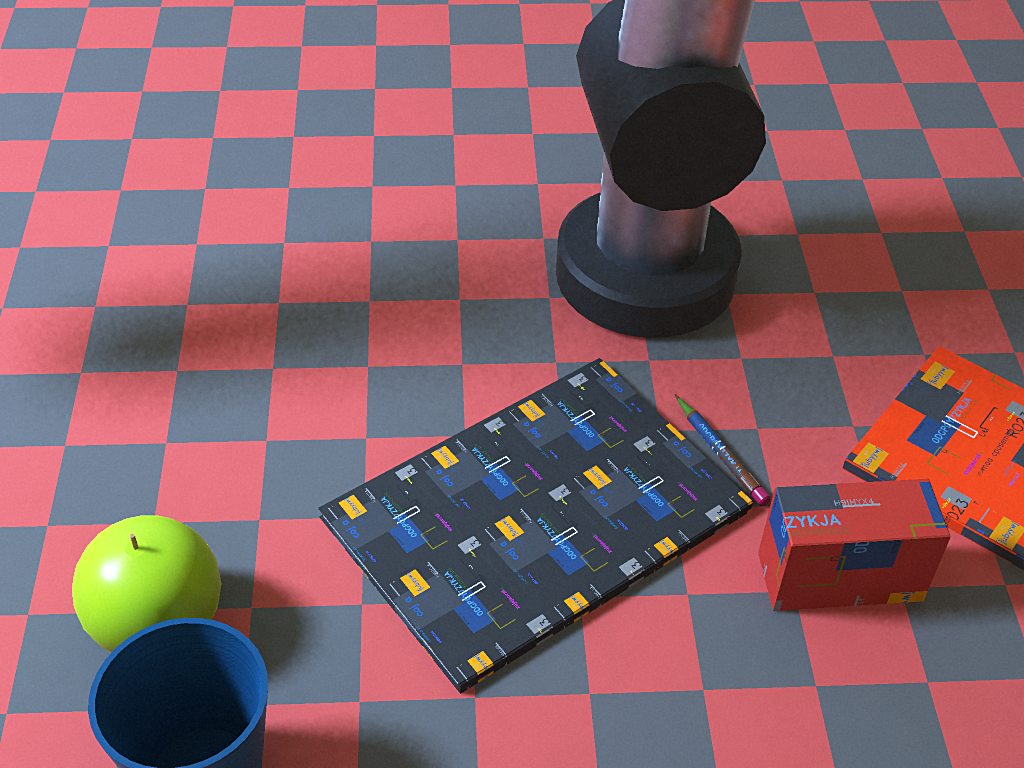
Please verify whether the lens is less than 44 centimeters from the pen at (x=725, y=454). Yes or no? no
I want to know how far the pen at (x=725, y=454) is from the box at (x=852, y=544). 12.4 centimeters
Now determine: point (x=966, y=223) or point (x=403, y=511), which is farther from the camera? point (x=966, y=223)
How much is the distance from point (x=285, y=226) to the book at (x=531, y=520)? 31.0 centimeters
